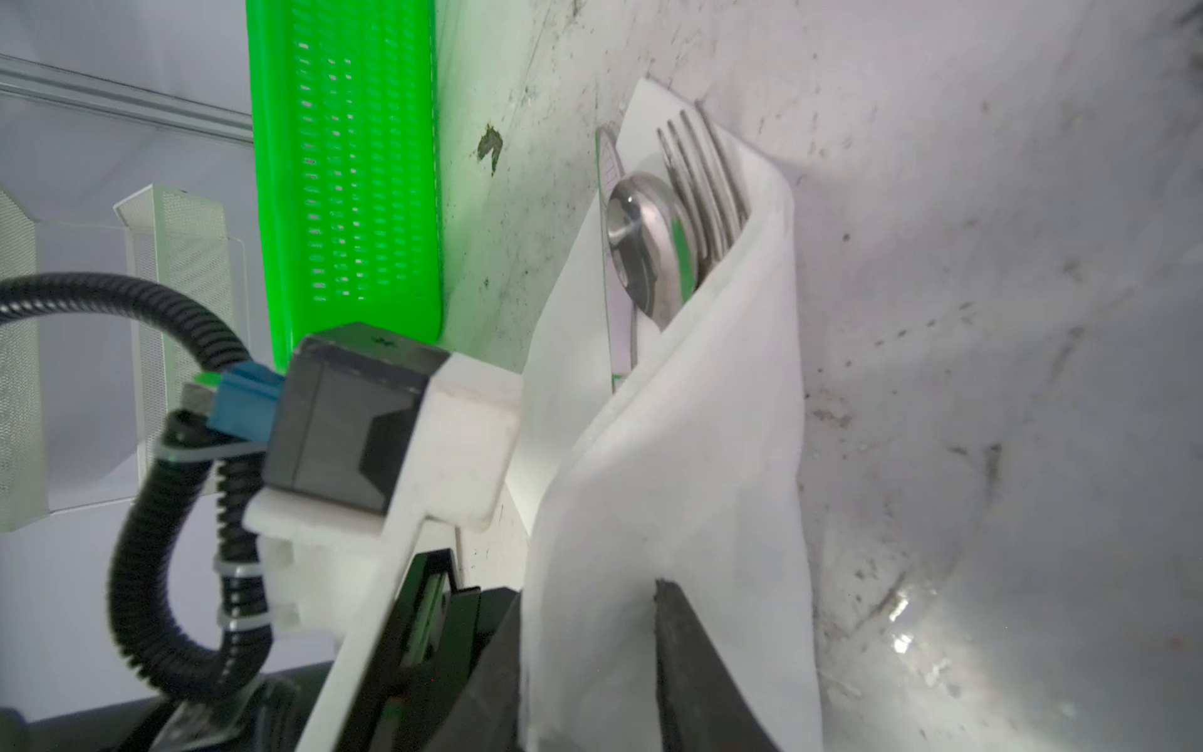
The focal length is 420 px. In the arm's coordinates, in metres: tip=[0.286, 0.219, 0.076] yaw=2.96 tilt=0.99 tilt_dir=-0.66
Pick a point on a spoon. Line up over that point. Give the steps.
Spoon: at (649, 233)
Where the gripper would land: (743, 531)
Error right in the image ≈ -0.025 m
Error up in the image ≈ 0.086 m
Image right, in the arm's axes = (cos(yaw), sin(yaw)) = (cos(2.96), sin(2.96)) = (-0.984, 0.181)
Image up, in the arm's axes = (-sin(yaw), cos(yaw)) = (-0.181, -0.984)
Move = error right × image right + error up × image up = -0.025 × (-0.984, 0.181) + 0.086 × (-0.181, -0.984) = (0.009, -0.089) m
Target = tip + move = (0.286, 0.219) + (0.009, -0.089) = (0.295, 0.130) m
Length of the move = √(0.009² + (-0.089)²) = 0.089 m
Lined up before moving (within 0.02 m)? 0.089 ≥ 0.02, so no
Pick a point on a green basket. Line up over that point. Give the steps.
Green basket: at (340, 58)
Where the gripper would land: (743, 531)
Error right in the image ≈ -0.221 m
Error up in the image ≈ 0.206 m
Image right, in the arm's axes = (cos(yaw), sin(yaw)) = (cos(2.96), sin(2.96)) = (-0.984, 0.181)
Image up, in the arm's axes = (-sin(yaw), cos(yaw)) = (-0.181, -0.984)
Move = error right × image right + error up × image up = -0.221 × (-0.984, 0.181) + 0.206 × (-0.181, -0.984) = (0.180, -0.243) m
Target = tip + move = (0.286, 0.219) + (0.180, -0.243) = (0.466, -0.024) m
Length of the move = √(0.180² + (-0.243)²) = 0.302 m
Lined up before moving (within 0.02 m)? 0.302 ≥ 0.02, so no
